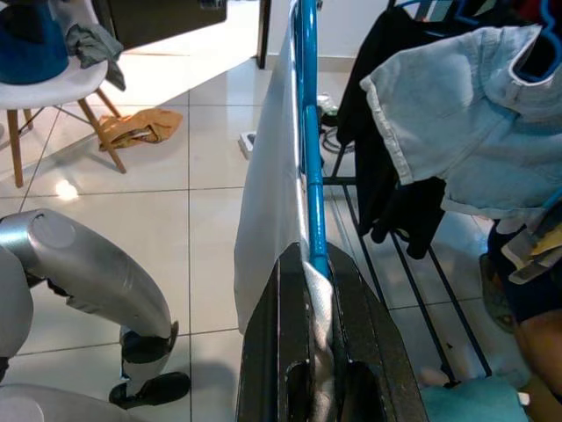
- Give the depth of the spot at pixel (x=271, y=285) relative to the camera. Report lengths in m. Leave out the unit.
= 0.08
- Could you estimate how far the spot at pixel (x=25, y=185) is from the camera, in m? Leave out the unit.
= 1.37
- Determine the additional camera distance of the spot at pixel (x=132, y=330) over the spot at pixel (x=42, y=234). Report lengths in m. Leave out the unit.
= 0.17
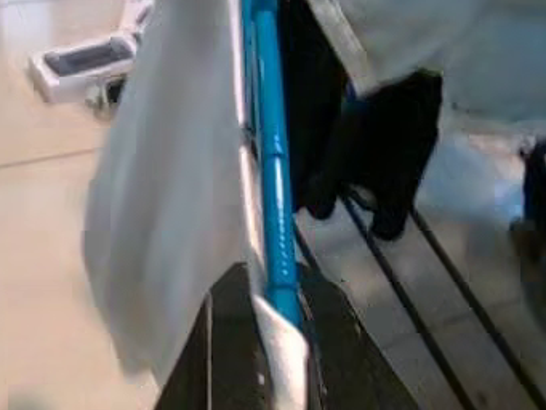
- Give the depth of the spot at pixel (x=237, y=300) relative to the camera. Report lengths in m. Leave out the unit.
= 0.08
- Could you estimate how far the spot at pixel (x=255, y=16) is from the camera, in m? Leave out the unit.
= 0.12
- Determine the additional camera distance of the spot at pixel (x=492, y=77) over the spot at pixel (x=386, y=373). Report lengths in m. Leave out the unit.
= 0.55
